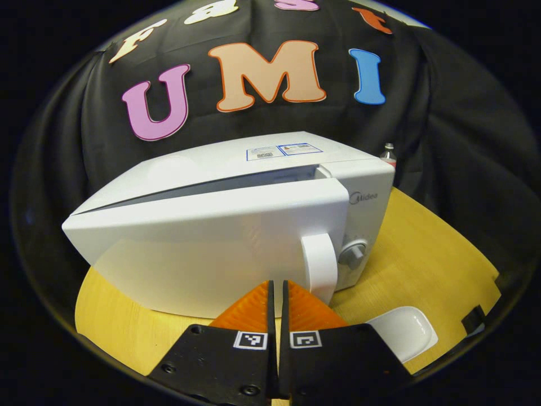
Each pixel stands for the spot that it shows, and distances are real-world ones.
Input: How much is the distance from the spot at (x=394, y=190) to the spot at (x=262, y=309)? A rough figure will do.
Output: 0.66 m
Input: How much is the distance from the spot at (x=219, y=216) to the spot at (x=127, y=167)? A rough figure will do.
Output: 0.71 m
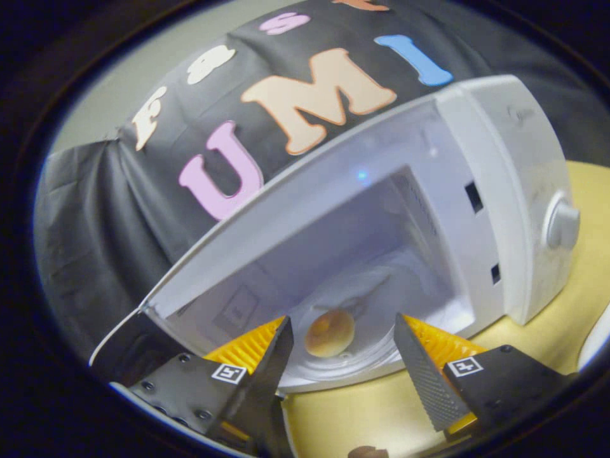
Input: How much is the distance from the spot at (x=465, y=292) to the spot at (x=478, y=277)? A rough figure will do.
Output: 0.02 m
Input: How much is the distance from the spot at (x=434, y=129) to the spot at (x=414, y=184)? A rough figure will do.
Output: 0.04 m
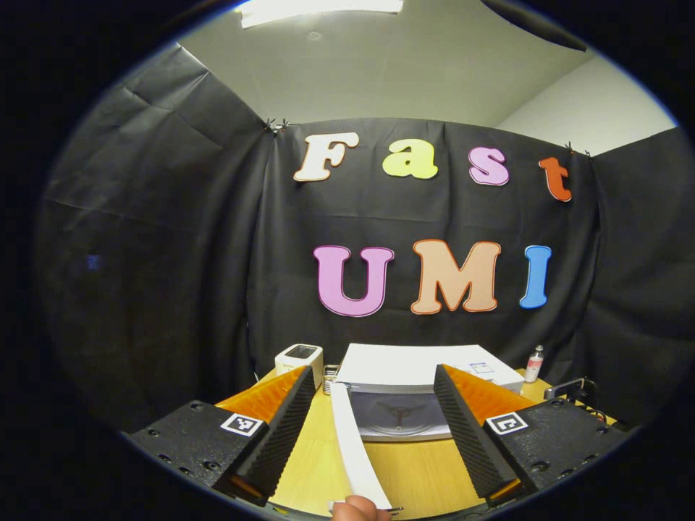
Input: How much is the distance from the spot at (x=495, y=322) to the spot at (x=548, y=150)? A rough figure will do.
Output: 1.09 m
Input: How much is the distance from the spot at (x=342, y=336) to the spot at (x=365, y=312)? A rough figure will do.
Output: 0.15 m
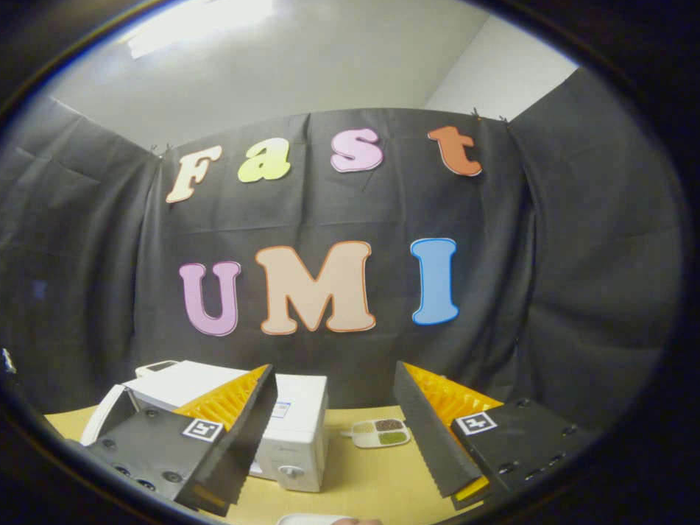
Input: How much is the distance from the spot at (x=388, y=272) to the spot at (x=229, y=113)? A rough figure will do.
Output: 2.19 m
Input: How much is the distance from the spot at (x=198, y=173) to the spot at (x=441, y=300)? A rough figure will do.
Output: 1.09 m
